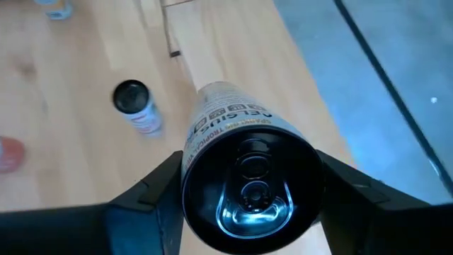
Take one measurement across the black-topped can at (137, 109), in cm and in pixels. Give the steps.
Real size: about 4.8 cm
Opposite edges: (127, 119), (152, 98)
Size in pixels = sqrt((152 - 127)^2 + (119 - 98)^2) = 33 px
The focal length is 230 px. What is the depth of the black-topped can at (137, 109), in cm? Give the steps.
Depth = focal length * real size / size in pixels = 230 * 4.8 / 33 = 33.5 cm
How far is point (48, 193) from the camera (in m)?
0.426
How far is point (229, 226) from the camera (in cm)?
9.1
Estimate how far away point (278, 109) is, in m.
0.375
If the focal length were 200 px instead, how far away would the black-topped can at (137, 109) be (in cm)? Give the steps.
Depth = focal length * real size / size in pixels = 200 * 4.8 / 33 = 29.1 cm
